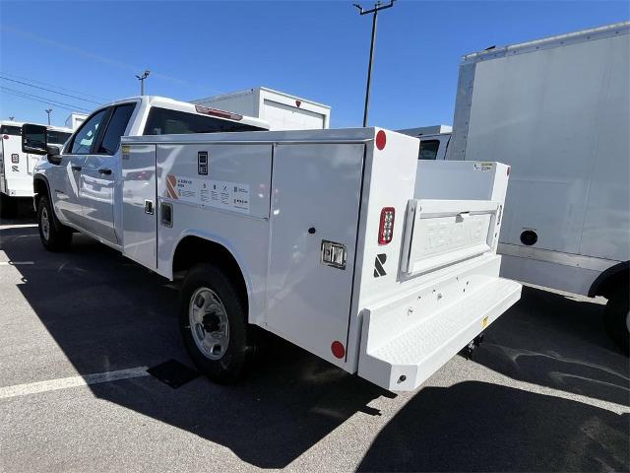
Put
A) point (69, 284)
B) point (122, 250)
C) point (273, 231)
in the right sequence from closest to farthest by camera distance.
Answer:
point (273, 231) < point (122, 250) < point (69, 284)

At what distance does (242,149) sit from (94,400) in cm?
197

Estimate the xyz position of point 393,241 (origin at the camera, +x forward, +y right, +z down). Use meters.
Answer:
(2.04, 0.41, 0.03)

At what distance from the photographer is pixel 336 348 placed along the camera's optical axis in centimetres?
204

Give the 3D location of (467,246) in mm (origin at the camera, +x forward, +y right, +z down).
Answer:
(2957, 1153, 78)

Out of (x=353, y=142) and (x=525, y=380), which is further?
(x=525, y=380)

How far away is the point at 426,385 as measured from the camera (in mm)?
3148

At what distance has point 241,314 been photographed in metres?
2.60

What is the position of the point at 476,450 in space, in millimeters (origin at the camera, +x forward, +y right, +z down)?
(2443, 1015, 1342)

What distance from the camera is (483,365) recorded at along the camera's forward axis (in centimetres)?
358

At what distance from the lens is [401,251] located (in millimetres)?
2115

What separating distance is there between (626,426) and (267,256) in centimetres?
291

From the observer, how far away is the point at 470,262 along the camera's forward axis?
3.06m

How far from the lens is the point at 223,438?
7.85ft

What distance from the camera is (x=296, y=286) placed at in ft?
7.09

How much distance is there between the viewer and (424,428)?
262cm

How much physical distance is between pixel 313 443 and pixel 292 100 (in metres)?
6.82

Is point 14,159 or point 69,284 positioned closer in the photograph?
point 69,284

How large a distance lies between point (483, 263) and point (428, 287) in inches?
41.0

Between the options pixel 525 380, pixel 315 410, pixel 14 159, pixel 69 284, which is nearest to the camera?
pixel 315 410

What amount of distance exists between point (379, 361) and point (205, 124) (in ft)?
11.6

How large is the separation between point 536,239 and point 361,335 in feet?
11.3

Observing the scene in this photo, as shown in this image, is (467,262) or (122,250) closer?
(467,262)
